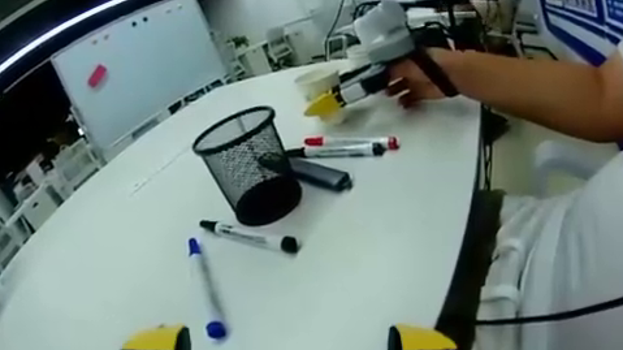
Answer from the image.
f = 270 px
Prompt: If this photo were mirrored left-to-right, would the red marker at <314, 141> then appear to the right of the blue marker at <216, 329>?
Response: no

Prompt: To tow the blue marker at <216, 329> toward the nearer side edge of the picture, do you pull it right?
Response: no

